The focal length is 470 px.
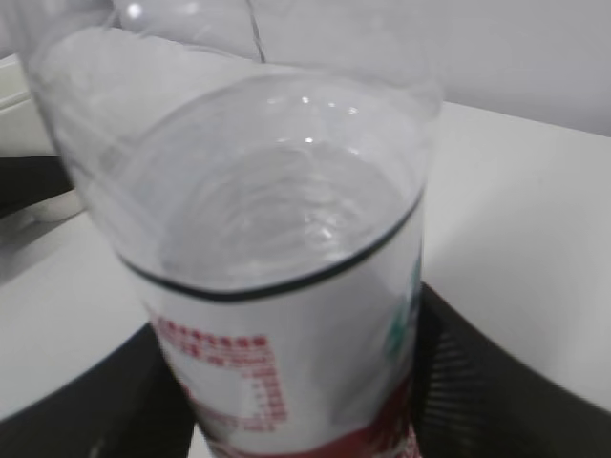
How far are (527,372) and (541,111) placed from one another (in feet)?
0.88

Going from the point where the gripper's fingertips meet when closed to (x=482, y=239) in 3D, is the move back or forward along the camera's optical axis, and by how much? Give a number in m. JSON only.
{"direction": "forward", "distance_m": 0.113}

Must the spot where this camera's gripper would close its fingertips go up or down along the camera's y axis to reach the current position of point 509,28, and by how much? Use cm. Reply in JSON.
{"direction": "up", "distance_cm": 13.6}

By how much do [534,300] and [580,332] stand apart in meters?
0.02

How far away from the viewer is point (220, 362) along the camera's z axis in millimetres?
70

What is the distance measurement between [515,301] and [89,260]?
9.38 inches

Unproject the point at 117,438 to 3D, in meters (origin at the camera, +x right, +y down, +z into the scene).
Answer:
(-0.025, 0.030, 0.062)

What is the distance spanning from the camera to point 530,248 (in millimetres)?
224

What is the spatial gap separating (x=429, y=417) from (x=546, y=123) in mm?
266

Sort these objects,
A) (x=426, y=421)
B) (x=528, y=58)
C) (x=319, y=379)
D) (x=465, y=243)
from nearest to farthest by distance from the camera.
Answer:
(x=319, y=379)
(x=426, y=421)
(x=465, y=243)
(x=528, y=58)

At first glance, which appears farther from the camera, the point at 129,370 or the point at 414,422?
the point at 414,422

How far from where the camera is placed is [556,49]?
27.3 centimetres

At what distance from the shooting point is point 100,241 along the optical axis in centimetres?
29.9

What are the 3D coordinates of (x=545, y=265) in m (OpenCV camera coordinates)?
(0.108, 0.025, 0.215)

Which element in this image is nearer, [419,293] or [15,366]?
[419,293]

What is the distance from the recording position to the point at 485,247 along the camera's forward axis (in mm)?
230

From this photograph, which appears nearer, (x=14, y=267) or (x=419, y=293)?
(x=419, y=293)

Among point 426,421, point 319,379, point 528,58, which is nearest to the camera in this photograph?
point 319,379

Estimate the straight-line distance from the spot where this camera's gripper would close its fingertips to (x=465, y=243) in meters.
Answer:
0.14

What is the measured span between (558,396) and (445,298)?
0.478ft

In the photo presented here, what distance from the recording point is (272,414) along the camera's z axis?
0.243ft

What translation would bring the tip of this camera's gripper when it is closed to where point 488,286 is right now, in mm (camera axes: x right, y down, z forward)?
(83, 8, 92)

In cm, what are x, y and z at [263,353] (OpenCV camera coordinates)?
(-0.6, 2.0, 6.8)

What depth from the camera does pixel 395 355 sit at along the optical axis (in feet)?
0.28

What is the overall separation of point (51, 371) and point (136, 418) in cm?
19.4

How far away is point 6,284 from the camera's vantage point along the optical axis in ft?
0.94

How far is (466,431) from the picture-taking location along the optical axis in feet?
0.24
